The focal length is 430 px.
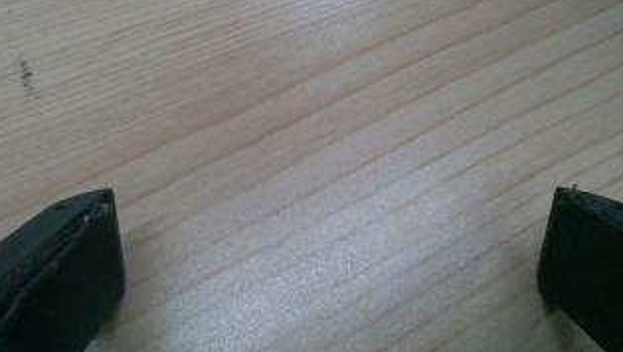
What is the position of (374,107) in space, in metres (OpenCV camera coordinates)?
(0.018, -0.020, 0.127)

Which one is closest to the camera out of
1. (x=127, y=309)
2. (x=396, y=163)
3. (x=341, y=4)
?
(x=127, y=309)

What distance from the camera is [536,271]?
110 mm

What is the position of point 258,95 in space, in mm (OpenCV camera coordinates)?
(-16, -23, 126)

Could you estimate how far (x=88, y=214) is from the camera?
2.87 inches

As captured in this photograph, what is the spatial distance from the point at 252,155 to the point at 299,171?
0.014m

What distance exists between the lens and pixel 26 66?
0.405 feet

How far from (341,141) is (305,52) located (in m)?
0.033

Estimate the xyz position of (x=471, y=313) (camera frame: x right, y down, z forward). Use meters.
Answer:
(0.038, 0.033, 0.105)

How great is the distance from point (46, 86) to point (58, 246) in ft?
0.255

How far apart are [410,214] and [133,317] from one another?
7.3 cm

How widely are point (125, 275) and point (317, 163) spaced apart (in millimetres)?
57

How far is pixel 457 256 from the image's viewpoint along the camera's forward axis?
0.111 metres

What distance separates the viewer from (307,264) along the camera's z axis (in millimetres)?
107

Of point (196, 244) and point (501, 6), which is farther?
point (501, 6)

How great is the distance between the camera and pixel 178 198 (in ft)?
0.362

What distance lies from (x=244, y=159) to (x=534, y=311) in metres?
0.082

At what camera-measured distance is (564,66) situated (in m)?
0.140

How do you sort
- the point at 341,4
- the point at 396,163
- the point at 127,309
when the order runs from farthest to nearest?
the point at 341,4, the point at 396,163, the point at 127,309

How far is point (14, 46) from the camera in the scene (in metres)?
0.126

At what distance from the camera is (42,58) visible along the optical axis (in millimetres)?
125
